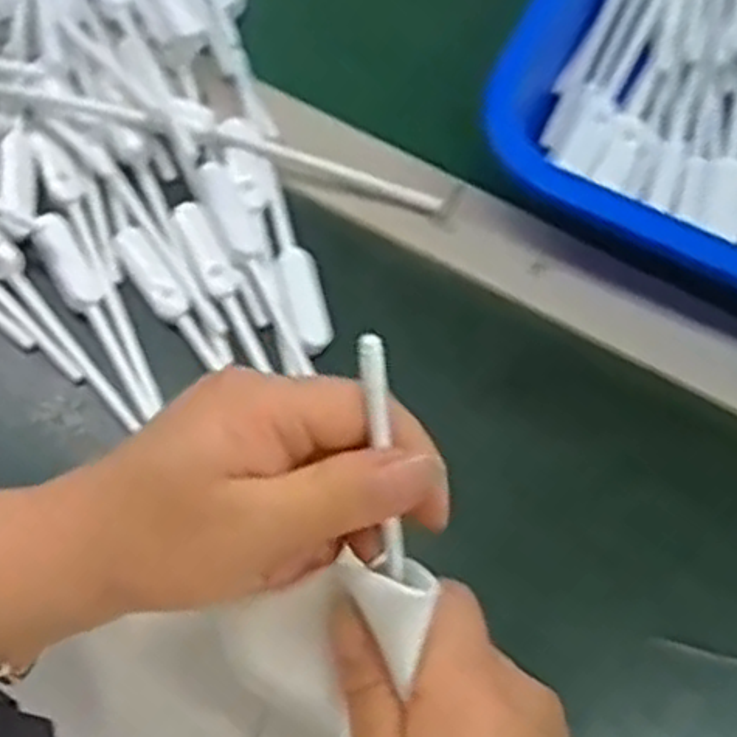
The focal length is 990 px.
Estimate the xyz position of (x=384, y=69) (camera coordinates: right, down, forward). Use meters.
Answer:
(0.005, -0.176, 0.654)

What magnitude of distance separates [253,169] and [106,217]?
0.213 feet

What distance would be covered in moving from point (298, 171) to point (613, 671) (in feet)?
0.797

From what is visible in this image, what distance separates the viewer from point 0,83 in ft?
1.406

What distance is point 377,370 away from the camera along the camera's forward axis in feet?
0.906

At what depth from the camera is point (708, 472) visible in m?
0.419

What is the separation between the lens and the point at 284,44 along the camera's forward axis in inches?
24.84

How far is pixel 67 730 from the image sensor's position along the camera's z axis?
0.334m

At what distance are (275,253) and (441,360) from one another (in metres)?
0.082

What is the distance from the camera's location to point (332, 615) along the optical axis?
0.294 m

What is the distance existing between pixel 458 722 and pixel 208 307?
0.668 ft

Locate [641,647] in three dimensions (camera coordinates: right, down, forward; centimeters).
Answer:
(10.7, 11.2, 39.5)

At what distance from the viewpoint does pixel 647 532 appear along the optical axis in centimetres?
41.4

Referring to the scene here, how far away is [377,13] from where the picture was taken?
2.092 feet

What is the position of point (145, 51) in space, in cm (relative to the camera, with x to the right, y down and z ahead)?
(-10.1, -13.6, 46.2)

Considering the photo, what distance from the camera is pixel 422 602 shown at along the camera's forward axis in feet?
0.908

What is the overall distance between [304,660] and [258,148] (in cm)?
22.9

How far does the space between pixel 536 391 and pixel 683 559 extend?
0.296 feet
